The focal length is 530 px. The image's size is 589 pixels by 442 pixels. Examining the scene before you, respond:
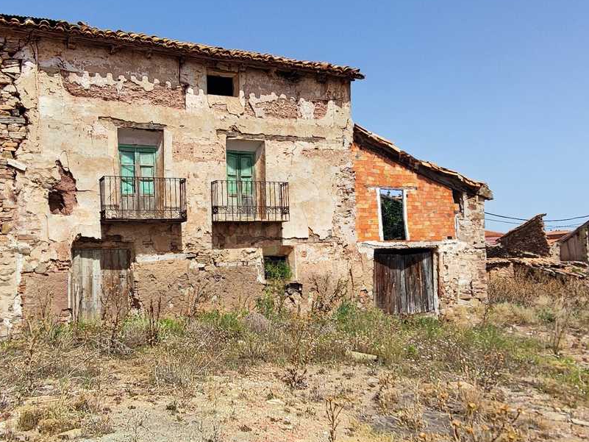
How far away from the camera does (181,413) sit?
566 cm

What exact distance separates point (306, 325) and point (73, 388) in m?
4.49

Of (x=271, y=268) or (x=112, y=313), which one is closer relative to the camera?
(x=112, y=313)

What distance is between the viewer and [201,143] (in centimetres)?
1157

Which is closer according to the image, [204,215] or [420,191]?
[204,215]

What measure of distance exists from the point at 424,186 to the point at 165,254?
7.03 m

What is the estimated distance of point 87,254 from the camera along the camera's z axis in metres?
10.5

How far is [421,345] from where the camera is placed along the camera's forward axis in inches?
373

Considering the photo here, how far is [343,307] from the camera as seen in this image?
40.7ft

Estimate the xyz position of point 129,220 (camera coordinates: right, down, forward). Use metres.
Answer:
(-3.32, -0.02, 10.48)

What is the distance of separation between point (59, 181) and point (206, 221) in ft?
10.2

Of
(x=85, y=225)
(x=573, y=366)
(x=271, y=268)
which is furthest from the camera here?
(x=271, y=268)

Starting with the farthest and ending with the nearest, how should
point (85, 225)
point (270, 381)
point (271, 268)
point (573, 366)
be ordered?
point (271, 268) > point (85, 225) > point (573, 366) > point (270, 381)

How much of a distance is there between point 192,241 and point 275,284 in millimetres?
2217

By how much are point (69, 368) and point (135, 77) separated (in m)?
6.37

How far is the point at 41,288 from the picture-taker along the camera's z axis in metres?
9.73

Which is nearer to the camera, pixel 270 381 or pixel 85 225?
pixel 270 381

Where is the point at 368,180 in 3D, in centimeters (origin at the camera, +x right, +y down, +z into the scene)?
(185, -102, 1355)

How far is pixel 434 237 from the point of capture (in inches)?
556

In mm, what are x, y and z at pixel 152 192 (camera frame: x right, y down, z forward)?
(-3024, -611, 11114)

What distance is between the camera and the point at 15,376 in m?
6.46

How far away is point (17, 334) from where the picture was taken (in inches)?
369

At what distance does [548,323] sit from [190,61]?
10.0m
